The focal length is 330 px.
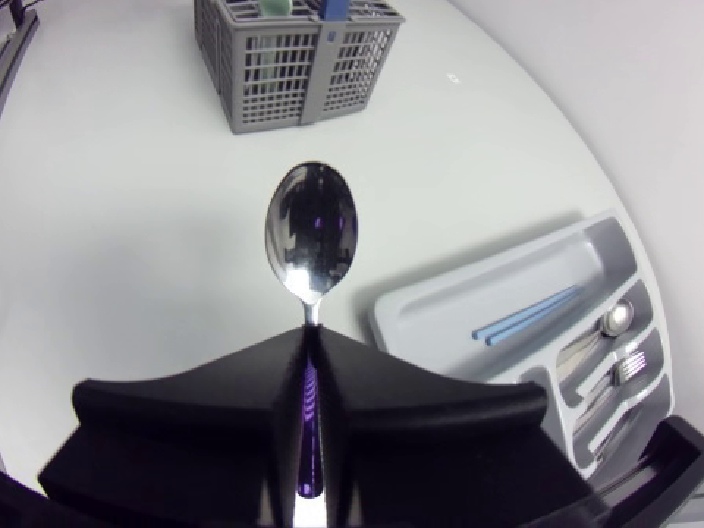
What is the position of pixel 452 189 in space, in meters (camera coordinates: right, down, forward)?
(0.102, -0.073, 0.321)

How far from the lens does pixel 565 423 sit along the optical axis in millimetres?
208

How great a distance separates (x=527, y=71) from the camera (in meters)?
0.539

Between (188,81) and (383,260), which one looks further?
(188,81)

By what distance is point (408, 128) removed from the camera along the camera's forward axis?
13.35 inches

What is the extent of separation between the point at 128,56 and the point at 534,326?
1.794 ft

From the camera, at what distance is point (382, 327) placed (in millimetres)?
212

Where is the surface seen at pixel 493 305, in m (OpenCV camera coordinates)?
(0.128, 0.038, 0.281)

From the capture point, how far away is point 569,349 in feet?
0.930

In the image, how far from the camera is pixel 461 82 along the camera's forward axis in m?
0.418

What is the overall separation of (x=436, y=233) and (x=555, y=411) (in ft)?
0.619

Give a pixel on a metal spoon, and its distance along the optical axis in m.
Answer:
(311, 236), 0.096 m

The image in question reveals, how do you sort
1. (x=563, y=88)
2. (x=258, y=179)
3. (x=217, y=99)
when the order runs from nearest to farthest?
(x=258, y=179) → (x=217, y=99) → (x=563, y=88)

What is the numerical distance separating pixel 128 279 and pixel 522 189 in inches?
16.26

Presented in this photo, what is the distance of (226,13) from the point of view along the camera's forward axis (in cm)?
18.3

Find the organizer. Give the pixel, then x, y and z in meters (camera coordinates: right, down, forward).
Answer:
(439, 314), at (0.071, 0.041, 0.262)

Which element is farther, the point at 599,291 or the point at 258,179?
the point at 599,291

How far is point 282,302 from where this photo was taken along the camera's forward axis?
232 mm

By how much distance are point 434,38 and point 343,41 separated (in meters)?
0.335
